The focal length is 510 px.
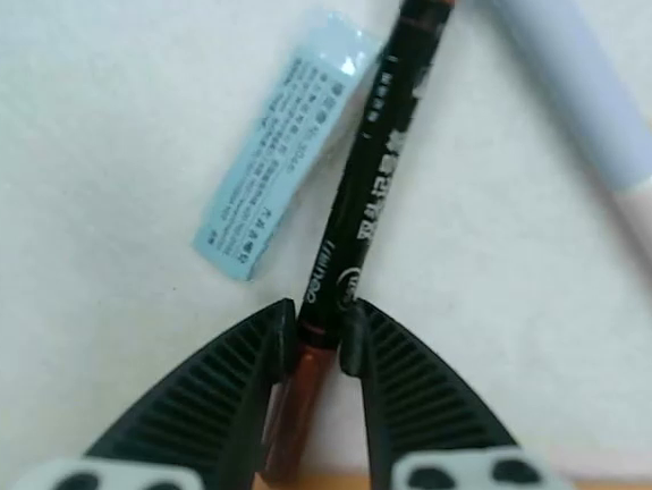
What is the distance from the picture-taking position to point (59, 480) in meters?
0.074

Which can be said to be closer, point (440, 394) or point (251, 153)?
point (440, 394)

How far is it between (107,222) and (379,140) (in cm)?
9.1

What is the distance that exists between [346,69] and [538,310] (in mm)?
75

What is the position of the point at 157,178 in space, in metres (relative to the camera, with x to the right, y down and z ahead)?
(-0.049, -0.019, 0.151)

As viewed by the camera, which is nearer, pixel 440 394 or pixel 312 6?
pixel 440 394

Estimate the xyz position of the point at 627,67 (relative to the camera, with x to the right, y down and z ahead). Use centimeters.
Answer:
(6.8, -4.0, 11.3)

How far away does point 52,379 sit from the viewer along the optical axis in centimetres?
17.1

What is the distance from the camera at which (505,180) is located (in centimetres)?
12.4

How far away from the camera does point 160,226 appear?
6.01 inches

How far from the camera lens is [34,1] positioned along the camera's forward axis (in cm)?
15.2

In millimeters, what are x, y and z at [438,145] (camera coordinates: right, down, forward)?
(28, -25, 127)

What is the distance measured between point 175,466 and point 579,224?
10.1cm

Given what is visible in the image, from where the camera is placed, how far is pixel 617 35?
113 millimetres

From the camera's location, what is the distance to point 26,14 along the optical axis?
0.153 meters

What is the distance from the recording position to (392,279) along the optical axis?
135 mm

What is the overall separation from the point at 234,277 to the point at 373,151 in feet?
0.173

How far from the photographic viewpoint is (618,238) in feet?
0.390

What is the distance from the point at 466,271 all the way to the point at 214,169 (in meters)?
0.074
